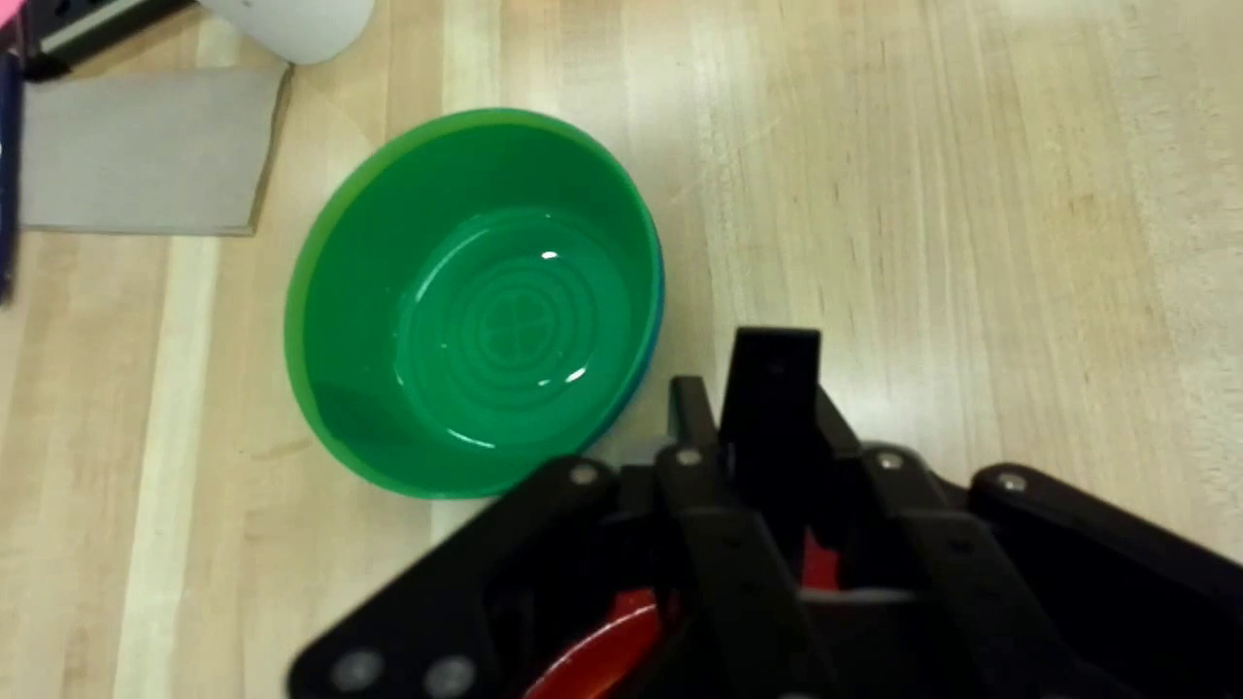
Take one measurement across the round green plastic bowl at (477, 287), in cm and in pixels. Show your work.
True size ≈ 12.5 cm
Edge pixels: (294, 391), (649, 214)
Size in pixels = √((649 - 294)² + (391 - 214)²) = 397 px
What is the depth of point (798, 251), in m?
0.247
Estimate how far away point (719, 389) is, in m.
0.244
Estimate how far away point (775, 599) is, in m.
0.084
